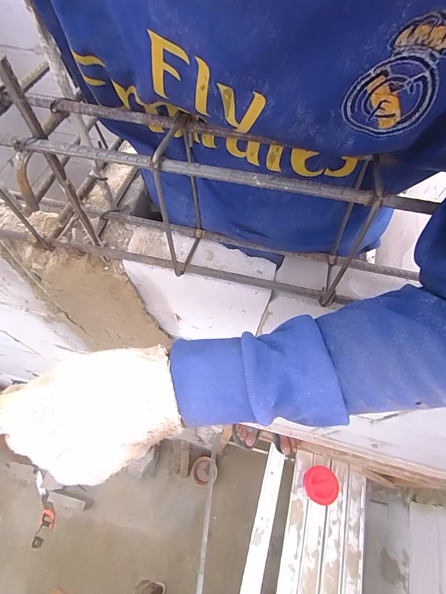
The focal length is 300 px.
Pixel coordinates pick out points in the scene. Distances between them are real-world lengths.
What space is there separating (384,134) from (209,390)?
0.202 meters

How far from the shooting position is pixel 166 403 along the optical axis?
0.733 feet

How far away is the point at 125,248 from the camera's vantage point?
0.356 meters

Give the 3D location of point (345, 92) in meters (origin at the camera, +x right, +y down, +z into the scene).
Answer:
(0.065, -0.108, 0.158)

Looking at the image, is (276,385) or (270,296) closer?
(276,385)

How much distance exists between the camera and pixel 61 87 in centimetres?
24.3

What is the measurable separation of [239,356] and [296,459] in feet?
4.555

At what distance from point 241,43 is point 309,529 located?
1.575 meters

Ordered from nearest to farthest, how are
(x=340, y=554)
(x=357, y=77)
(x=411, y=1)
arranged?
1. (x=411, y=1)
2. (x=357, y=77)
3. (x=340, y=554)

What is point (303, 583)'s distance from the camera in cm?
115.0

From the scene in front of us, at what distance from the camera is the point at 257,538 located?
4.012 feet

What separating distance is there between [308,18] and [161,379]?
0.221 m

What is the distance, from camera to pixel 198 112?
204 mm

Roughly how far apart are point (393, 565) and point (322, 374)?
5.689 ft

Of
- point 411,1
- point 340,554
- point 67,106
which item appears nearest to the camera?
point 411,1

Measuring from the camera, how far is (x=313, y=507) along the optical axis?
1.275 m

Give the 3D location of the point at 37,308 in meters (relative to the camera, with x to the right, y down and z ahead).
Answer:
(-0.320, 0.020, 0.517)

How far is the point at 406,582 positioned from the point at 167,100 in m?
1.829

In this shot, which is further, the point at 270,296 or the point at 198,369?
the point at 270,296

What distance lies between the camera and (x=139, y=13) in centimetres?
16.2

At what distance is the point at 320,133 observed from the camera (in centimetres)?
19.1

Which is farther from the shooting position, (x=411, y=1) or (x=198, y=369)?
(x=198, y=369)

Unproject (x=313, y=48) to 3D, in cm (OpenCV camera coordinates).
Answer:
(4.3, -11.8, 14.3)
